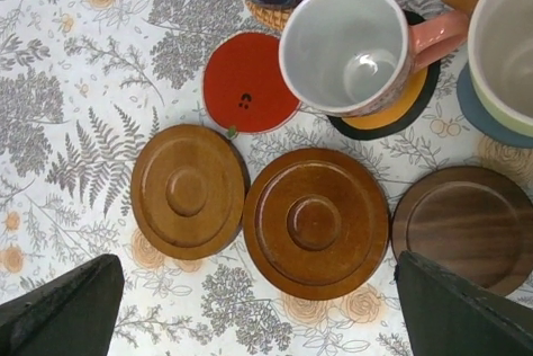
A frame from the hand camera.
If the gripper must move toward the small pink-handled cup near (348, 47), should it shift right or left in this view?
Right.
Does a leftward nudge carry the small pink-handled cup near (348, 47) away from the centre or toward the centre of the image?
Toward the centre.
